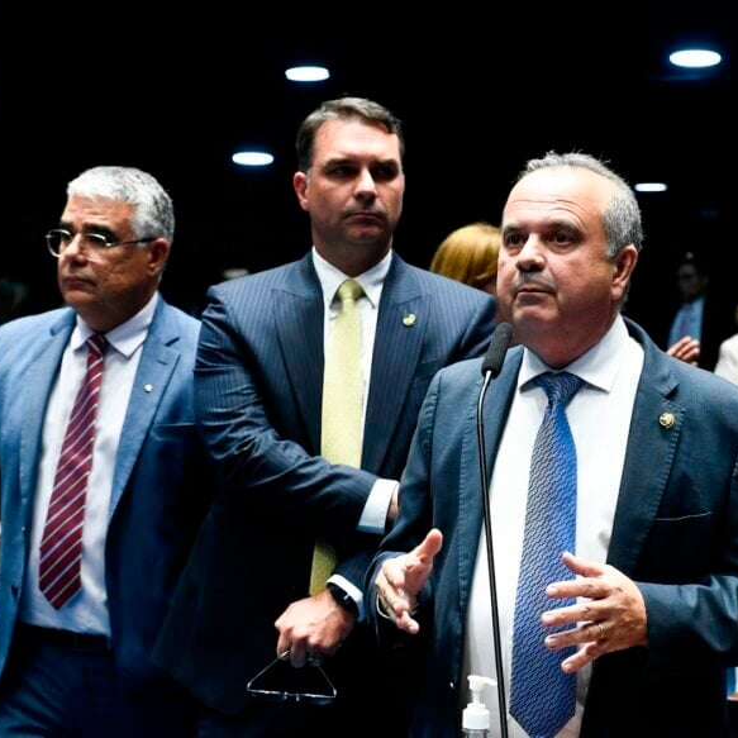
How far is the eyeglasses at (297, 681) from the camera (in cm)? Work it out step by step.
Endpoints: (246, 685), (337, 694)
Real span ≈ 15.3 cm
Apparent span = √((337 − 246)² + (694 − 685)²) = 91 px
Focal length ≈ 1370 px
Distance from the camera = focal length × real span ÷ apparent span = 1370 × 15.3 ÷ 91 = 230.3 cm
